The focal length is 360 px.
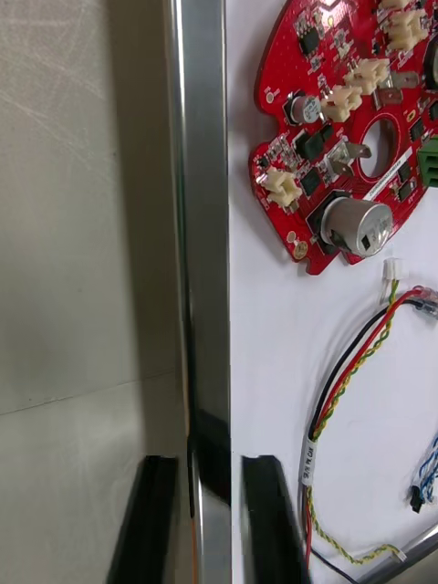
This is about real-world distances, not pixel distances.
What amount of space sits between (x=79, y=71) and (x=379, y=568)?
11.88 inches

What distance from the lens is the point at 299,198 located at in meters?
0.110

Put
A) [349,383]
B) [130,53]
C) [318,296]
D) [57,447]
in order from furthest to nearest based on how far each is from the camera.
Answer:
[349,383]
[318,296]
[57,447]
[130,53]

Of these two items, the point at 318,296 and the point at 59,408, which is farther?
the point at 318,296

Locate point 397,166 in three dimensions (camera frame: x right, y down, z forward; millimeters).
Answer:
(65, -44, 125)

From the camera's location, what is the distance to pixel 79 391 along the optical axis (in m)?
0.107

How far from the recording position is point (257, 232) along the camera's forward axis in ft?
0.385

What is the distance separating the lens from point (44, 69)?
81 mm

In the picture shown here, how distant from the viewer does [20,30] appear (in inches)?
3.05

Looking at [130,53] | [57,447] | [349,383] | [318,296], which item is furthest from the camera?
[349,383]

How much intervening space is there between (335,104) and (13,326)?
0.354ft

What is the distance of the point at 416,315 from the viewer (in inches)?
6.64

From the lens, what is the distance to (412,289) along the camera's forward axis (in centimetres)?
15.7

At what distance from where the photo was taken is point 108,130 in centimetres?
9.0

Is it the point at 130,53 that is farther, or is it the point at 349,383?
the point at 349,383

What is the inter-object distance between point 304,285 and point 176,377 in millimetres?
56

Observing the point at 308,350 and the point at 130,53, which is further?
the point at 308,350

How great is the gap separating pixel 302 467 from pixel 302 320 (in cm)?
7.1

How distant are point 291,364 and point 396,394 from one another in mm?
77

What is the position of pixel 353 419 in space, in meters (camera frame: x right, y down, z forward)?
(0.068, 0.061, 0.170)

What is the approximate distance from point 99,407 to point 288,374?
0.235ft

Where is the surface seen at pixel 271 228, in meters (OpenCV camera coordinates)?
(0.020, -0.021, 0.119)

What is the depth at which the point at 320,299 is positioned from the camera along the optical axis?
0.450 ft
